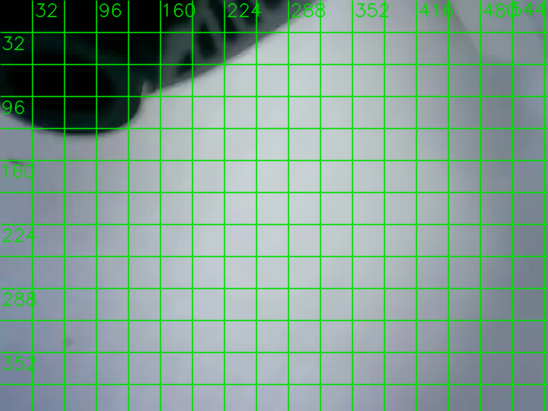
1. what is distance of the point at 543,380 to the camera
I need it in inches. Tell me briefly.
Somewhere near 9.5 inches.
